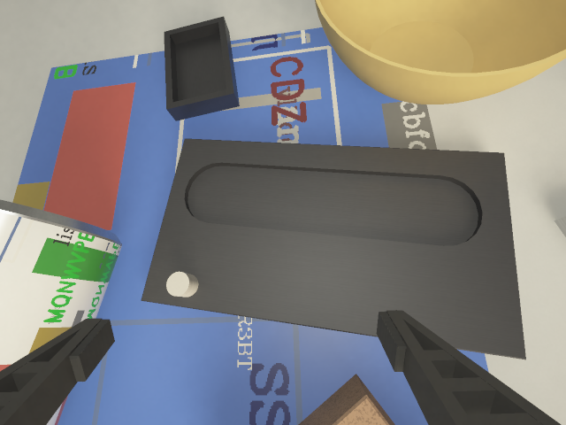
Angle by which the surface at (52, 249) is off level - 62 deg
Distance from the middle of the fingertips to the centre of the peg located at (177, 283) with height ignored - 50 mm
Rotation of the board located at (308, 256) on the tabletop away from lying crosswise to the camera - 8 deg
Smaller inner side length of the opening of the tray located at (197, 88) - 36 mm
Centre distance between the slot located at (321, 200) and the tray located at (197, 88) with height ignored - 132 mm
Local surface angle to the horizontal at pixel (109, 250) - 79 deg
